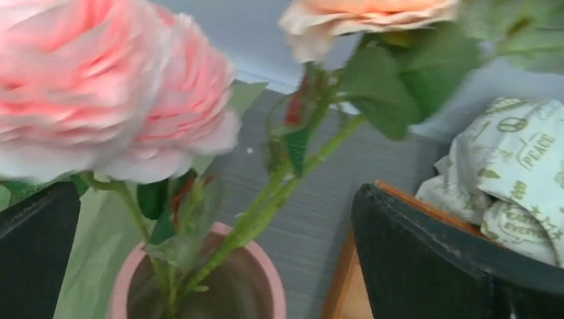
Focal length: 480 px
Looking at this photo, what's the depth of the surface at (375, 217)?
Roughly 0.132m from the viewpoint.
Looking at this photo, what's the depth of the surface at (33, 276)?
Roughly 0.110m from the viewpoint.
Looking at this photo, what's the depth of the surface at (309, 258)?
Roughly 0.563m from the viewpoint.
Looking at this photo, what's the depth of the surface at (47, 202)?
Roughly 0.120m from the viewpoint.
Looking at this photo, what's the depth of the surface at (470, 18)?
Roughly 0.144m from the viewpoint.
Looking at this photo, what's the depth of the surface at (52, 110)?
Roughly 0.111m from the viewpoint.
